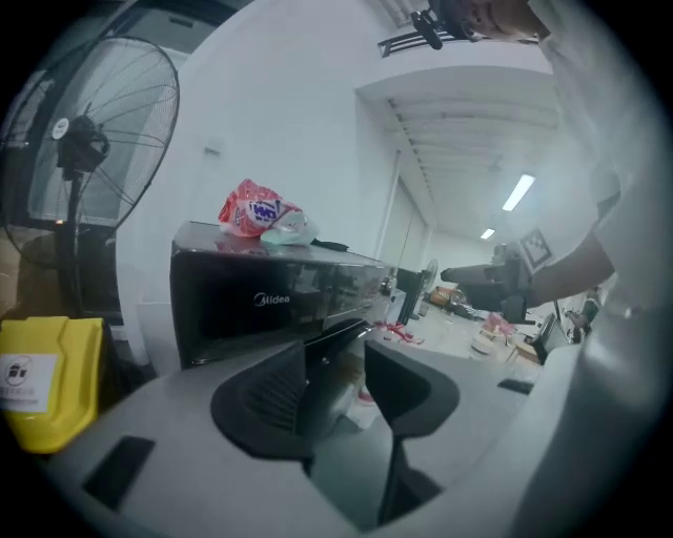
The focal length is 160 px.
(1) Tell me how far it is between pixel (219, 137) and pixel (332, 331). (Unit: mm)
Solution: 995 mm
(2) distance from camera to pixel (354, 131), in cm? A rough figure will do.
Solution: 119 cm
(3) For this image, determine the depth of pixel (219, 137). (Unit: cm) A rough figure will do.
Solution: 55 cm
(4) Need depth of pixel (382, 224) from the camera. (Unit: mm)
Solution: 2033 mm
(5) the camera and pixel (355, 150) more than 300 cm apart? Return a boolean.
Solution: False
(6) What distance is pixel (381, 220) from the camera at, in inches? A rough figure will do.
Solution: 79 in
